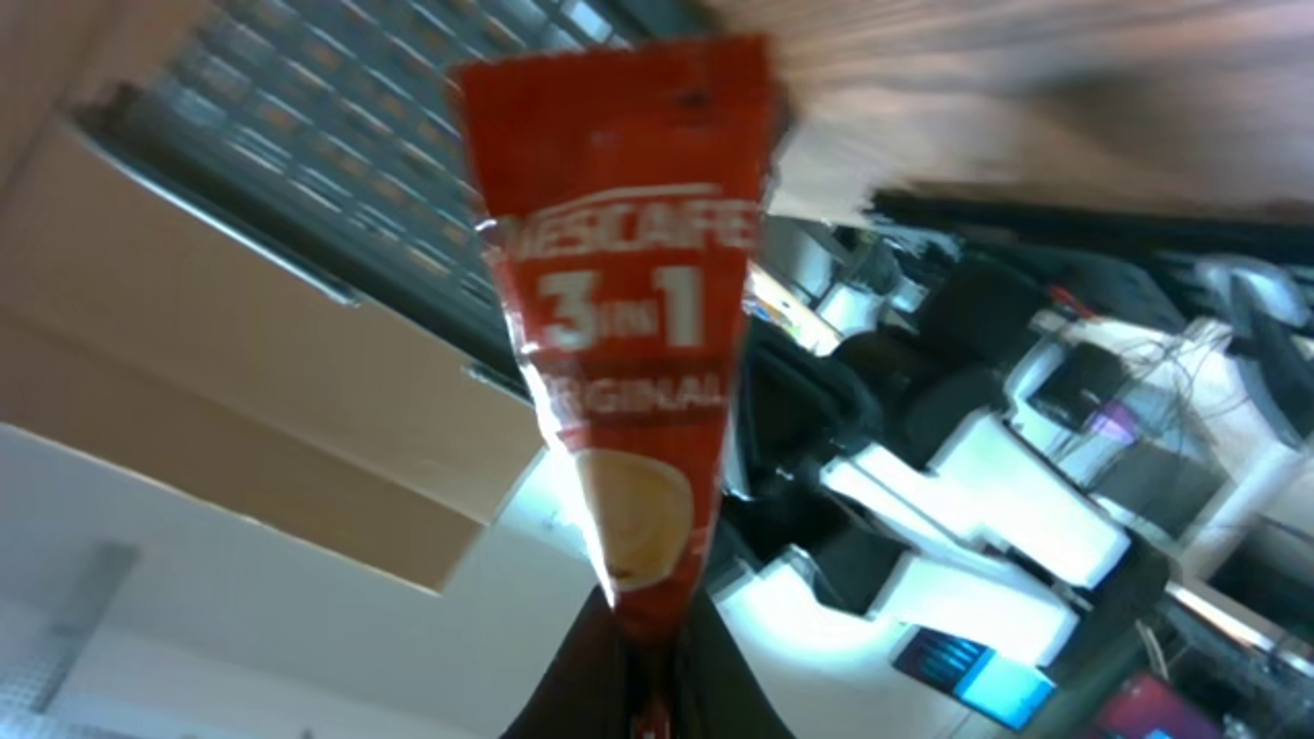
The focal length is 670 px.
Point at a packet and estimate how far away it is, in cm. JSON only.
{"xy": [619, 136], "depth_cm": 7.4}
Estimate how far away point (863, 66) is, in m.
0.367
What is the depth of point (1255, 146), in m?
0.240
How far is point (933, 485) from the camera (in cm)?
40.8
